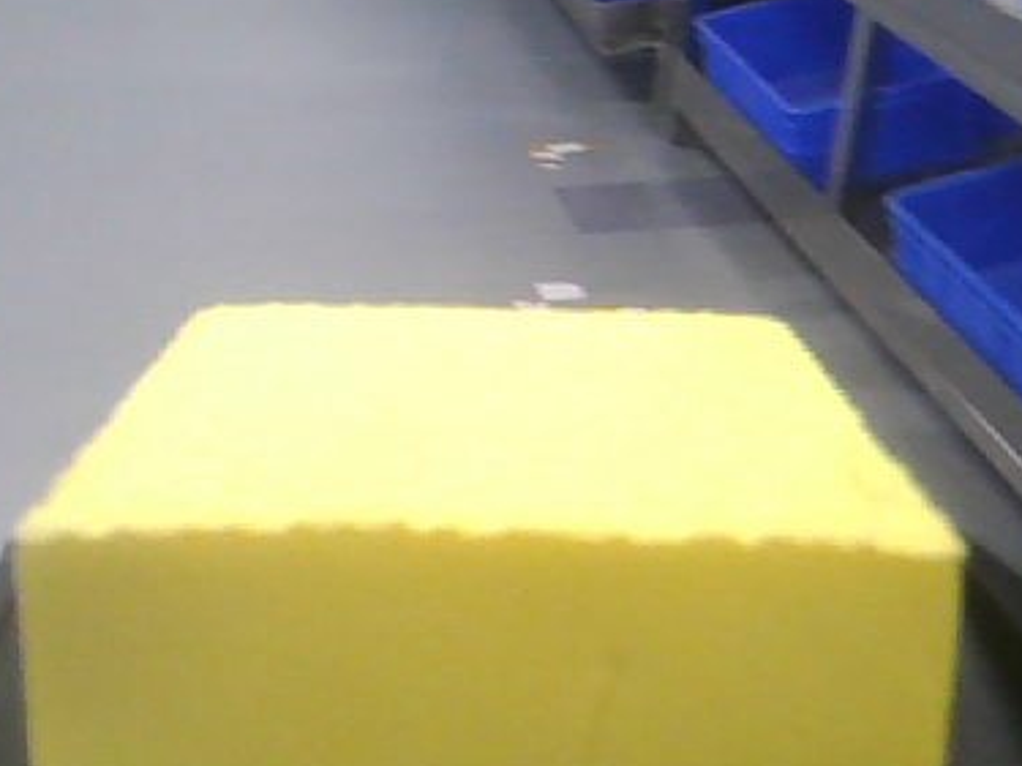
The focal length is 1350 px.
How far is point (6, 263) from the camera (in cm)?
211.2
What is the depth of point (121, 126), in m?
2.594
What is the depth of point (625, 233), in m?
2.250
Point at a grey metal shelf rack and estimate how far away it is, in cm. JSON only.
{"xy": [966, 23], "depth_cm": 161.2}
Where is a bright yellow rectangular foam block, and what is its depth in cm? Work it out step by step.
Location: (486, 606)
Endpoints: (23, 631), (957, 631)
Span in the image = 957 - 23 = 934 px
Actual span ≈ 5.3 cm
Depth = focal length · actual span / span in the image = 1350 · 5.3 / 934 = 7.7 cm
